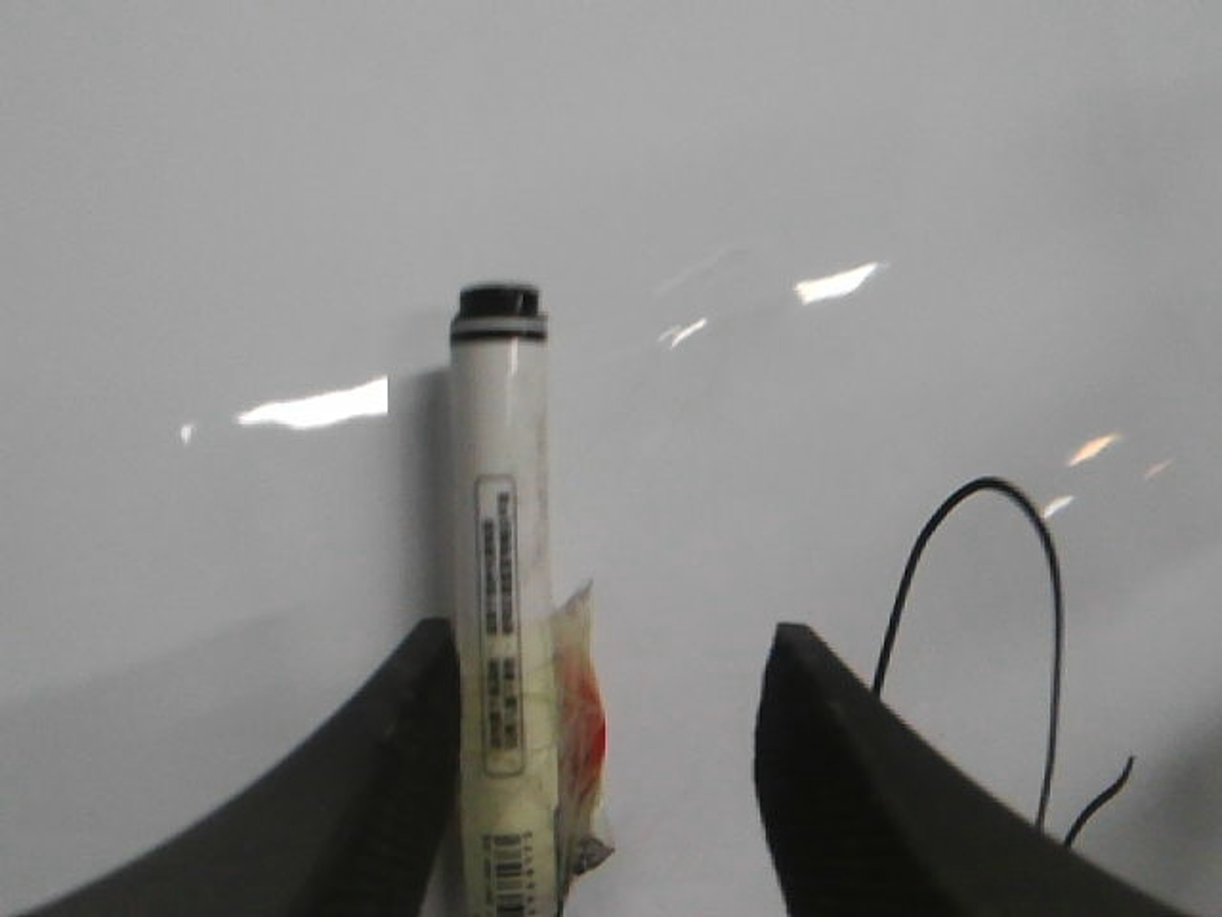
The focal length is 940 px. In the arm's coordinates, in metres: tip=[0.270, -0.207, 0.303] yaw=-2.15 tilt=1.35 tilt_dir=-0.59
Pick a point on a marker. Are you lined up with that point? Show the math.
Marker: at (501, 537)
Going straight down, the gripper lands at: (583, 890)
Offset right in the picture ≈ -0.016 m
Offset up in the picture ≈ 0.024 m
Picture right, in the arm's axes = (cos(yaw), sin(yaw)) = (cos(-2.15), sin(-2.15)) = (-0.547, -0.837)
Picture up, in the arm's axes = (-sin(yaw), cos(yaw)) = (0.837, -0.547)
Move = offset right * picture right + offset up * picture up = -0.016 * (-0.547, -0.837) + 0.024 * (0.837, -0.547) = (0.029, 0.000) m
Goal = tip + move = (0.270, -0.207) + (0.029, 0.000) = (0.299, -0.207) m
Length of the move = sqrt(0.029^2 + 0.000^2) = 0.029 m
Lined up (within 0.02 m)? 0.029 >= 0.02, so no
